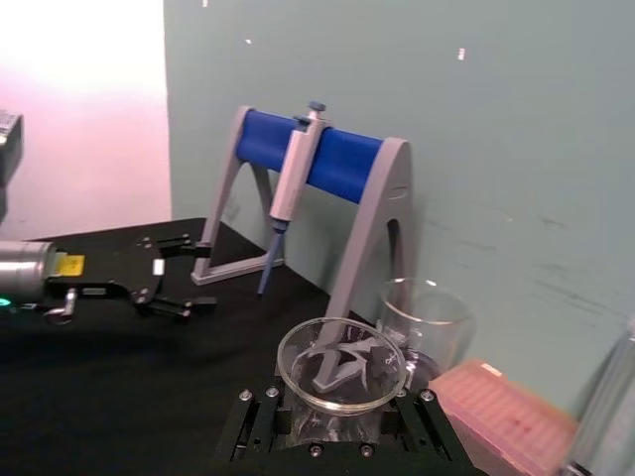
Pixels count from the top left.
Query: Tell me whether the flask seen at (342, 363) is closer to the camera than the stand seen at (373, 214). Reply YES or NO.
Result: YES
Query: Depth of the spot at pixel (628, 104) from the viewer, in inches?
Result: 12.0 in
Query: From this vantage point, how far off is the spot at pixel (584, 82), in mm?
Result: 324 mm
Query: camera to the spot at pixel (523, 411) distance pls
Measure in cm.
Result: 36.2 cm
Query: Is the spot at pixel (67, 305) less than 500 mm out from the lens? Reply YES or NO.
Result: YES
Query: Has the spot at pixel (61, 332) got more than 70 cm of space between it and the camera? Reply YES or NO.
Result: NO
